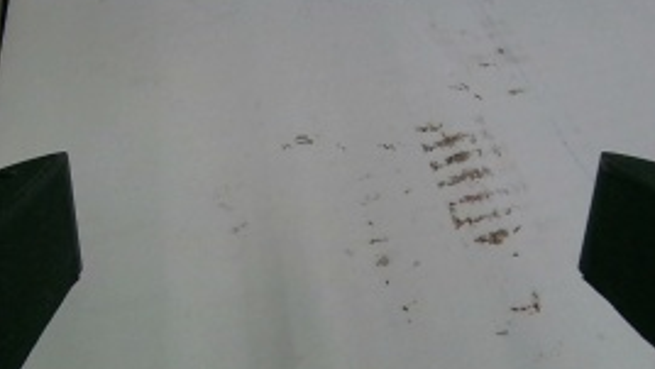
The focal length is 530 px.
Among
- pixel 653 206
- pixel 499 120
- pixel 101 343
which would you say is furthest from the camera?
pixel 499 120

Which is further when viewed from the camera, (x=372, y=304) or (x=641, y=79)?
(x=641, y=79)

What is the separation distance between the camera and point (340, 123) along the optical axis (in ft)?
0.940

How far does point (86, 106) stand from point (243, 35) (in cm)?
10.0

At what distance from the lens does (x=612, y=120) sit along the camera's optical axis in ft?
0.994

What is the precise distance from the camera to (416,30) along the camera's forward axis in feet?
1.073

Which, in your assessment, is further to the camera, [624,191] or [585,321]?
[585,321]

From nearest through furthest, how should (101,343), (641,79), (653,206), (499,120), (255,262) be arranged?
1. (653,206)
2. (101,343)
3. (255,262)
4. (499,120)
5. (641,79)

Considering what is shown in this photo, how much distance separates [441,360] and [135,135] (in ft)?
0.595

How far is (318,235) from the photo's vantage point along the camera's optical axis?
25.2cm

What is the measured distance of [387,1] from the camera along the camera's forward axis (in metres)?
0.339

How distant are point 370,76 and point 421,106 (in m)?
0.034

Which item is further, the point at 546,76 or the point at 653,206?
the point at 546,76

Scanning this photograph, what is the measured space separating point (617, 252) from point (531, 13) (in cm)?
28.8

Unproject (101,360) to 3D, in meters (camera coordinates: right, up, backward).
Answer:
(-0.093, -0.072, -0.216)

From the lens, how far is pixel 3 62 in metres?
0.288

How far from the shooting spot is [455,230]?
26.1 cm

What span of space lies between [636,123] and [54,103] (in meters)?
0.319

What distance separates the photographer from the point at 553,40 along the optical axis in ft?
1.090

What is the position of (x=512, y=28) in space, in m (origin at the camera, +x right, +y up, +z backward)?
(0.114, 0.098, -0.334)

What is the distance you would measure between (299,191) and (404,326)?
0.257 ft

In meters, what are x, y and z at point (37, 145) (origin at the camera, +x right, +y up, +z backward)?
(-0.151, 0.020, -0.263)

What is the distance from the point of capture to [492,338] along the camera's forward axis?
23.7 cm
